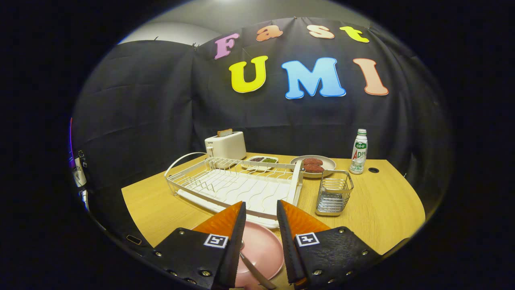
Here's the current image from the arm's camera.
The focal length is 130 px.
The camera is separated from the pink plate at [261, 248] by 17.0 centimetres.
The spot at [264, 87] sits 72.2 centimetres from the camera.
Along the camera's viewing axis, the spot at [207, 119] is 96.3 centimetres out.
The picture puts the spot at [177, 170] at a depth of 59.1 centimetres.
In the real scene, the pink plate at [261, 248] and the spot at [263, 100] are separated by 79.3 centimetres, point to point.
